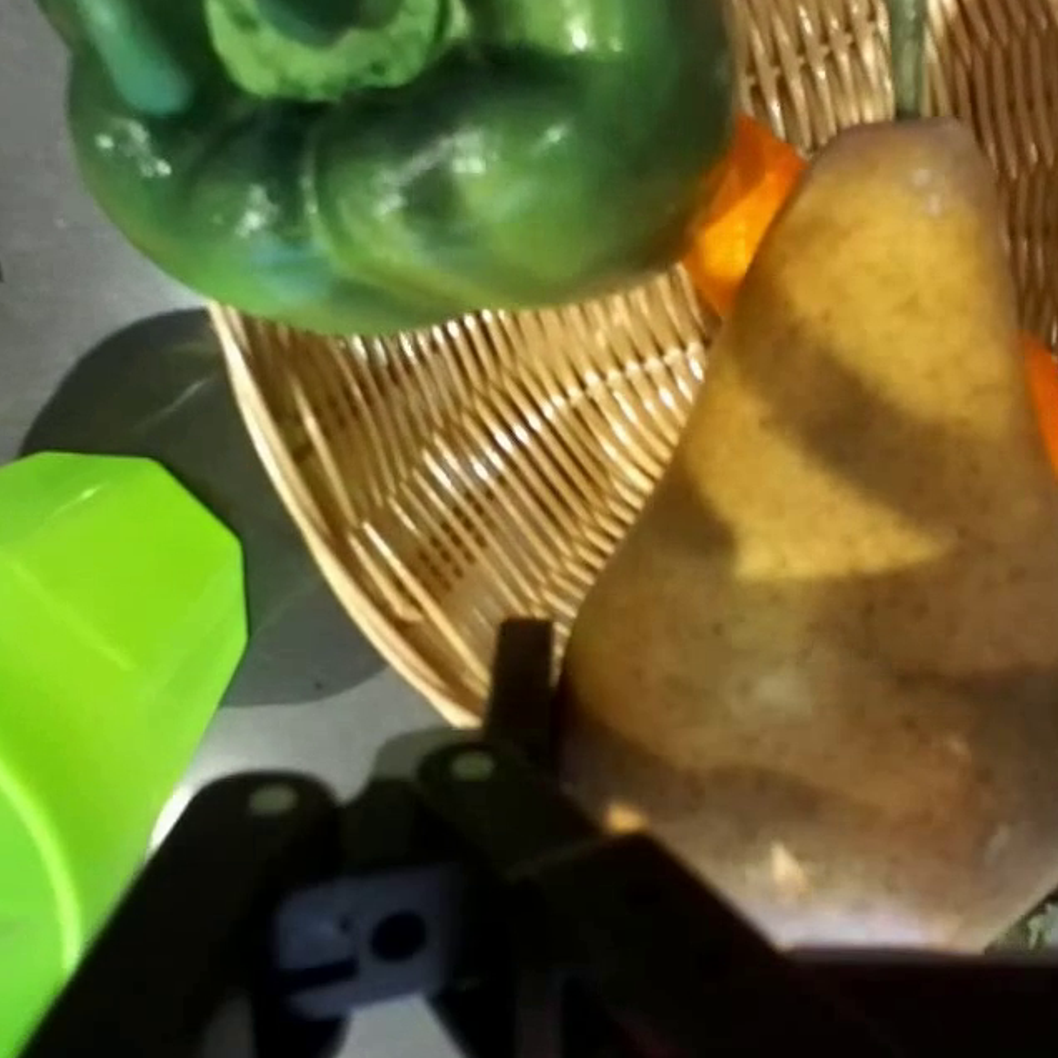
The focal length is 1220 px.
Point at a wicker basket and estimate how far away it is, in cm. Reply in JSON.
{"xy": [509, 473], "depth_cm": 24.5}
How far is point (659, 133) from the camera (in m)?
0.136
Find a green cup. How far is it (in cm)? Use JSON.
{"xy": [69, 624], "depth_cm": 19.9}
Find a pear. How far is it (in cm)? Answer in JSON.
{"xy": [847, 538], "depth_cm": 13.2}
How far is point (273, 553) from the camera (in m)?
0.276
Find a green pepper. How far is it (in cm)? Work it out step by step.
Location: (401, 157)
Edge pixels: (74, 146), (726, 146)
Size in the image = 726 - 74 = 652 px
Real size ≈ 7.6 cm
Distance from the camera = focal length × real size / size in the image = 1220 × 7.6 / 652 = 14.2 cm
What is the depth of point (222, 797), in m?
0.111
